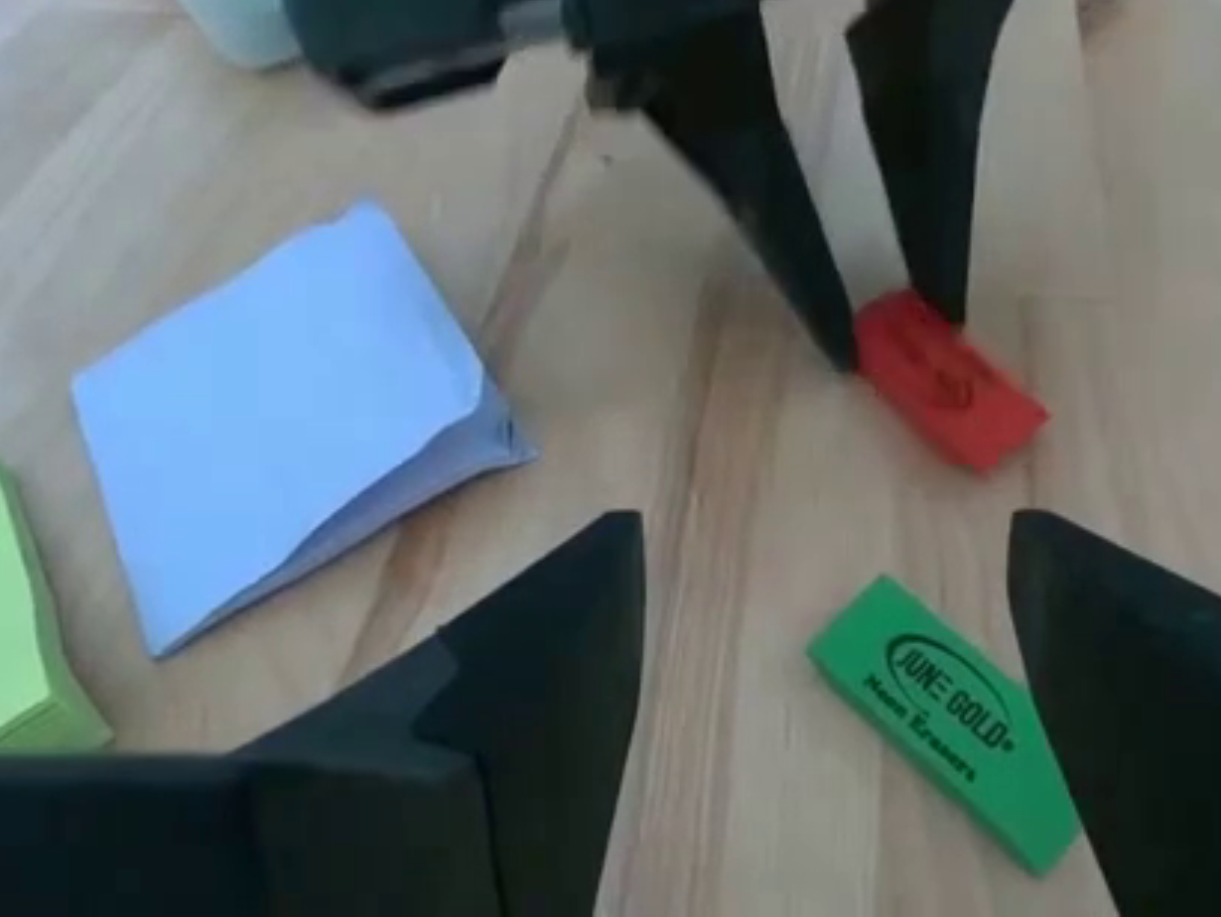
- At what distance from the camera does the printed orange eraser at 963,406 appear in inches?
- Around 7.5 inches.
- Is the pale-blue notepad at 296,409's width under 5 inches? Yes or no?
- Yes.
- So how far away from us is the pale-blue notepad at 296,409 in this picture in inches?
- Around 7.4 inches.
- How long do you think the printed orange eraser at 963,406 is in inches?
- Around 1.7 inches.
- How far is the printed orange eraser at 963,406 located from the pale-blue notepad at 296,409 in inches?
- Around 5.2 inches.
